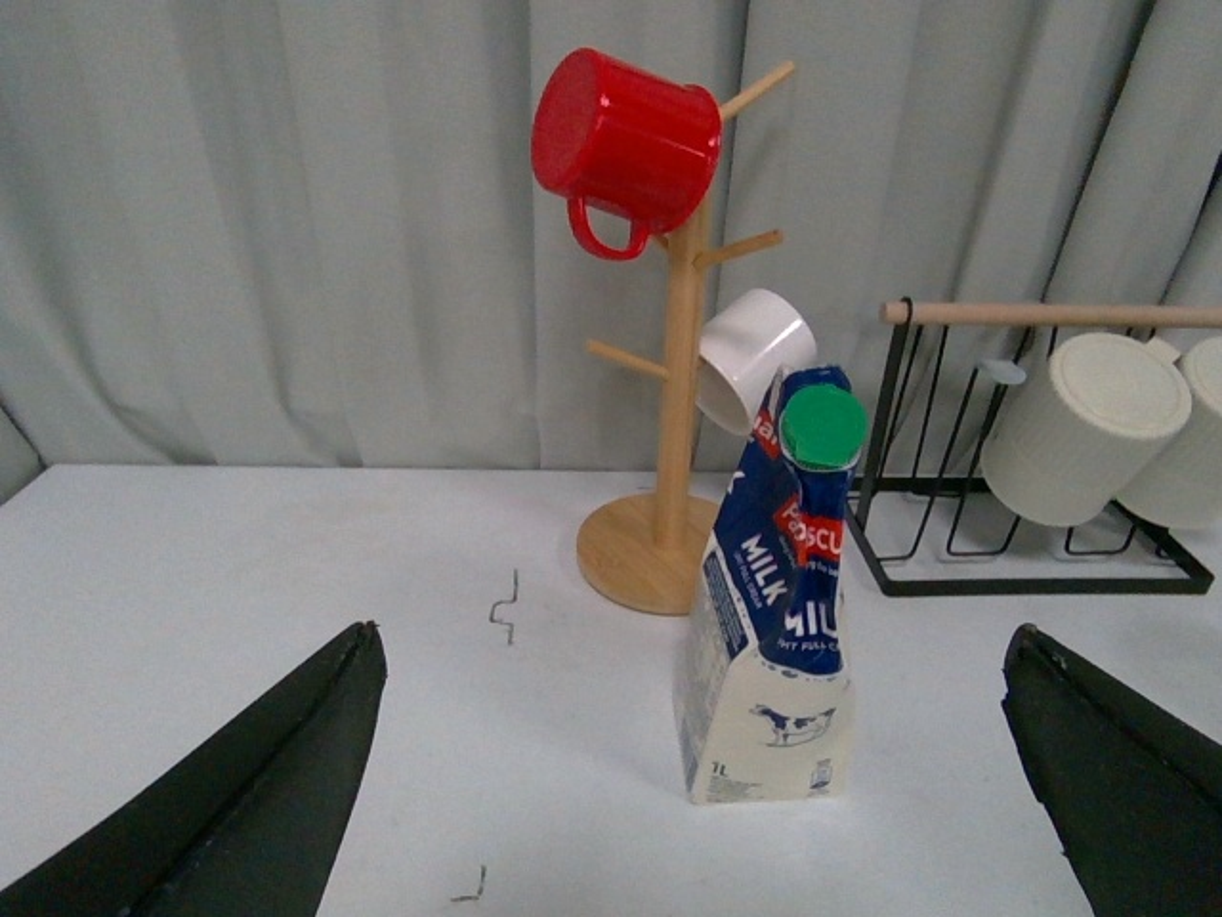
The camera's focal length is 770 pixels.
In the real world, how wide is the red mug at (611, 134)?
about 9.0 centimetres
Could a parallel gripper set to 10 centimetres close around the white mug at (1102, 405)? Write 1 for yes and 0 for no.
1
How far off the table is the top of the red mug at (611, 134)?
about 30.7 centimetres
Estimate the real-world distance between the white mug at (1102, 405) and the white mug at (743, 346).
about 19.8 centimetres
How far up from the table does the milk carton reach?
about 20.9 centimetres
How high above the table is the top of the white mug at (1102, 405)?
about 16.9 centimetres
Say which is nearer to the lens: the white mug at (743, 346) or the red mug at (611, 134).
the red mug
